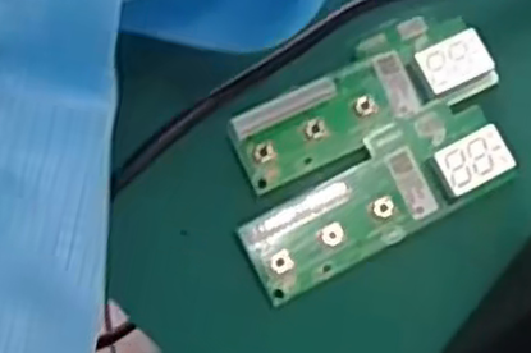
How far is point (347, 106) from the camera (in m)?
0.336
